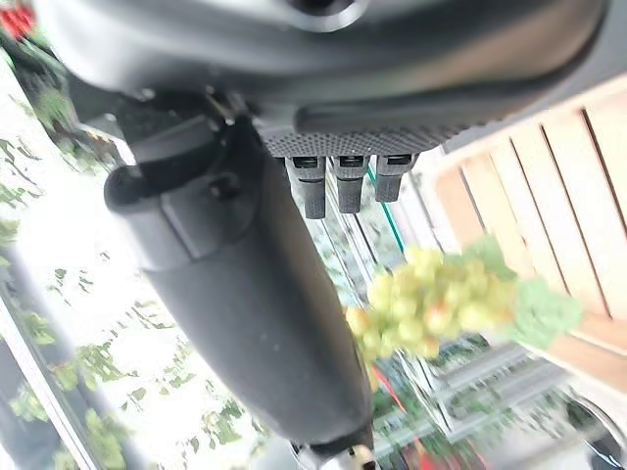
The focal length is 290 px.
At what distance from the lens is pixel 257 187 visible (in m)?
0.060

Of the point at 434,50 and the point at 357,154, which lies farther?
the point at 357,154

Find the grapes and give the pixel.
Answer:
[440,304]

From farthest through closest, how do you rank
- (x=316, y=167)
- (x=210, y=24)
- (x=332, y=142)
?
(x=316, y=167)
(x=332, y=142)
(x=210, y=24)

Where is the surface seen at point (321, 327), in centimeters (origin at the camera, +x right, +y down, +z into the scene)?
(0.3, 2.2, 7.9)

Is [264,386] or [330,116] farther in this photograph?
[264,386]

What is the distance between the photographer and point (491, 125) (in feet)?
1.553

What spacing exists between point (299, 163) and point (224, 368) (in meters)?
0.093

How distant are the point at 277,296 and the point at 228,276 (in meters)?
0.012

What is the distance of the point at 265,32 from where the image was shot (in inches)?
1.57

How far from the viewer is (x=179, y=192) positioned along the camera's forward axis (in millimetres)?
53

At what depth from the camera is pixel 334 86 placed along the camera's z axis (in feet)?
0.157

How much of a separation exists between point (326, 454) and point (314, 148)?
0.249m

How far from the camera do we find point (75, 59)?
0.149 feet

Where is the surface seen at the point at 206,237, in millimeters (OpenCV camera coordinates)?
(-20, -2, 57)

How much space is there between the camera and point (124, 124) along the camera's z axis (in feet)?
0.170

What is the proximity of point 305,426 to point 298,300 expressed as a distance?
0.042 meters

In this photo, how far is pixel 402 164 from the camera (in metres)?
0.137
